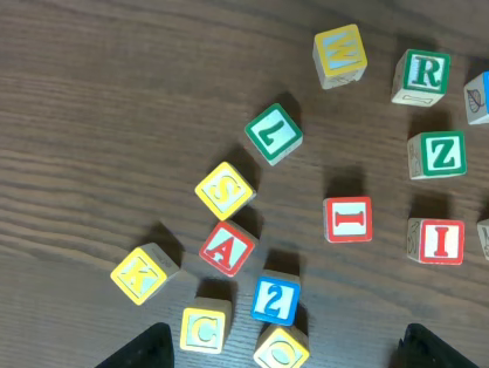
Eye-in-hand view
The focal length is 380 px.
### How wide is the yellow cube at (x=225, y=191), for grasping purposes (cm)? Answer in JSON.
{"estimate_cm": 3.0}

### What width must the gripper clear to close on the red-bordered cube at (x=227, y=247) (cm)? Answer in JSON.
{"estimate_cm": 3.0}

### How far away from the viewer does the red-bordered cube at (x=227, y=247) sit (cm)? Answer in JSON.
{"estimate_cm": 26.1}

